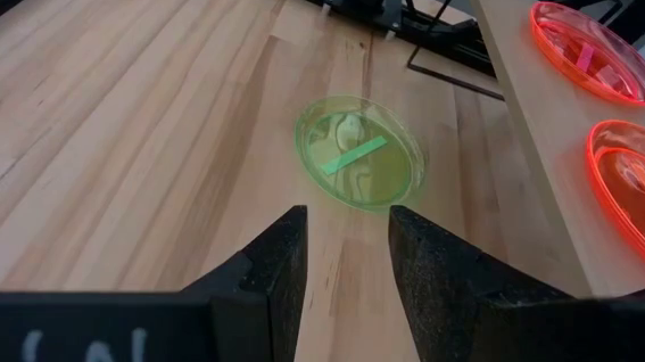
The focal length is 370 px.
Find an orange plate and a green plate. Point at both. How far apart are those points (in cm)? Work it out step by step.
Orange plate: pixel (587, 51), depth ≈ 39.1 cm
Green plate: pixel (362, 158), depth ≈ 41.4 cm
Offset in the image plane ≈ 26.6 cm
Depth offset = 41.4 - 39.1 = 2.3 cm
Straight-line distance = sqrt(offset in the image plane^2 + depth offset^2) = sqrt(26.6^2 + 2.3^2) = 26.7 cm
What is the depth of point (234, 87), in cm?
41.4
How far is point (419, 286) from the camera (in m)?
0.083
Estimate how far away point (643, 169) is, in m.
0.291
